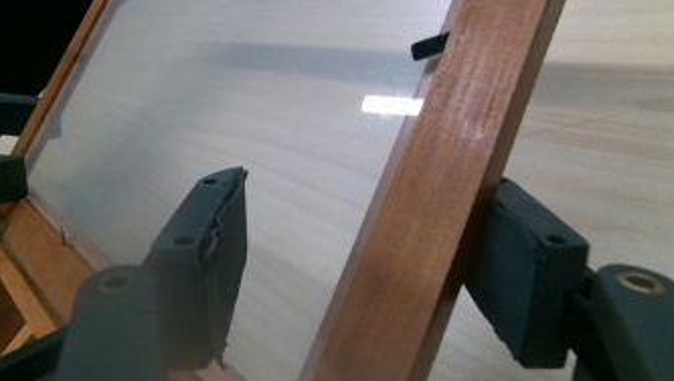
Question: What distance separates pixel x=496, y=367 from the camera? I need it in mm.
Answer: I'd say 129 mm.

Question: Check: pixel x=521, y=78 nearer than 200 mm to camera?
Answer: Yes.

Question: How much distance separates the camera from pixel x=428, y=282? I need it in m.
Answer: Close to 0.078 m.

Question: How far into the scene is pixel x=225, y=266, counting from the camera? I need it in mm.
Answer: It's about 78 mm away.

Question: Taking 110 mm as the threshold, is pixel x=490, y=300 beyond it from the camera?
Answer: No.

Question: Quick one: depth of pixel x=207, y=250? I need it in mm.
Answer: Looks like 70 mm.

